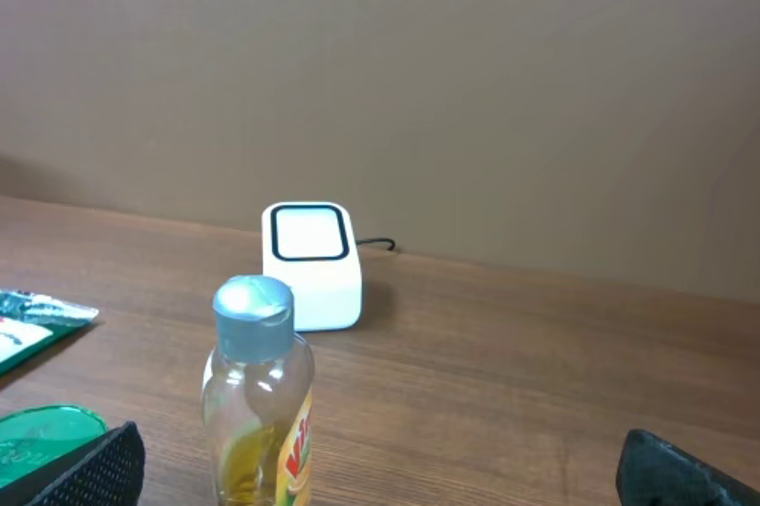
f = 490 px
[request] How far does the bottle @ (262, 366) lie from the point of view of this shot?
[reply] 7.7 inches
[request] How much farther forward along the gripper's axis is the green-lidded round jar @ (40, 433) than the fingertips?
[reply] 3.9 inches
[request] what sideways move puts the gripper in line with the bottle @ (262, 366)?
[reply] left by 1.9 inches
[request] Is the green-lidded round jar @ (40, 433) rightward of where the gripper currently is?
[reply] no
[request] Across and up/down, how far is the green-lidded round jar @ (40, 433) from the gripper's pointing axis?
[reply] left by 6.2 inches, down by 3.5 inches
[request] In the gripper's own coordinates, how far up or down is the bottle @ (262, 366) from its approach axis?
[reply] down by 1.8 inches
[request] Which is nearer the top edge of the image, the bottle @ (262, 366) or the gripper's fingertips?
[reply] the bottle @ (262, 366)
